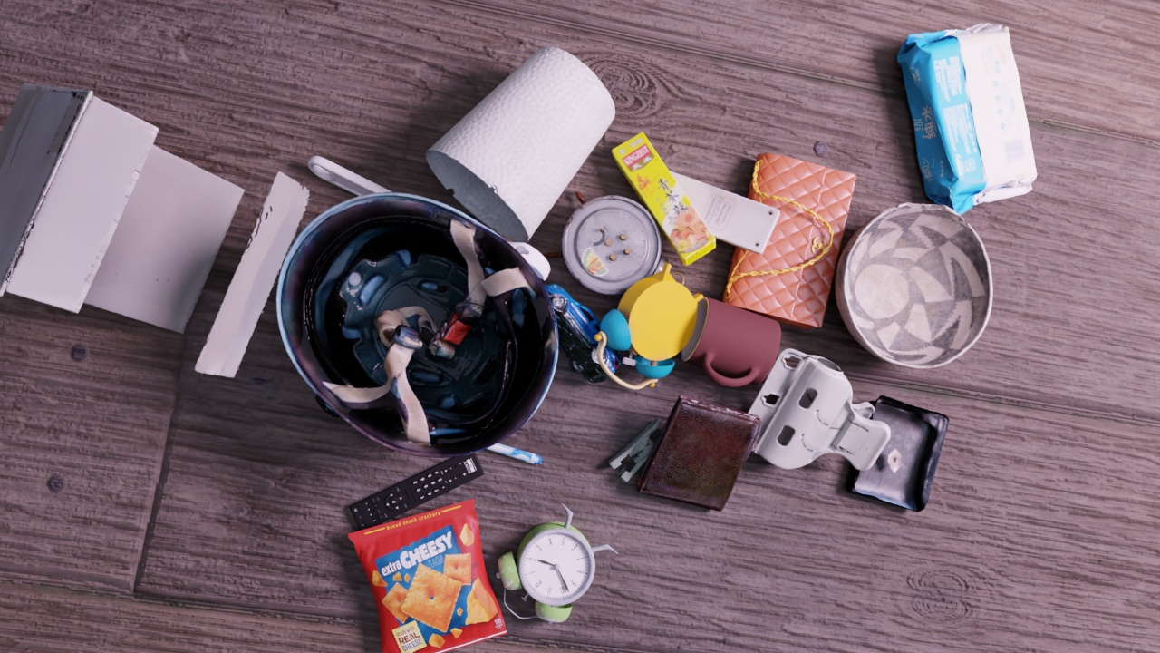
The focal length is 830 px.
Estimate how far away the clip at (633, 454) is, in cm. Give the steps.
Edge pixels: (662, 420), (613, 469)
True size across the view ≈ 7.5 cm
Size in the image = √((662 − 613)² + (469 − 420)²) = 69 px
Distance from the camera = focal length × true size ÷ size in the image = 830 × 7.5 ÷ 69 = 90.2 cm
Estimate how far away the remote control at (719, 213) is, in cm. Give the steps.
Edge pixels: (671, 174), (780, 213)
True size across the view ≈ 12.4 cm
Size in the image = √((780 − 671)² + (213 − 174)²) = 116 px
Distance from the camera = focal length × true size ÷ size in the image = 830 × 12.4 ÷ 116 = 88.7 cm
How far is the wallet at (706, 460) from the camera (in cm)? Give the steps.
Edge pixels: (721, 406), (677, 501)
True size across the view ≈ 11.1 cm
Size in the image = √((721 − 677)² + (501 − 406)²) = 105 px
Distance from the camera = focal length × true size ÷ size in the image = 830 × 11.1 ÷ 105 = 87.7 cm
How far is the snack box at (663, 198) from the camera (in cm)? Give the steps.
Edge pixels: (625, 140), (703, 256)
True size across the view ≈ 14.8 cm
Size in the image = √((703 − 625)² + (256 − 140)²) = 140 px
Distance from the camera = focal length × true size ÷ size in the image = 830 × 14.8 ÷ 140 = 87.7 cm
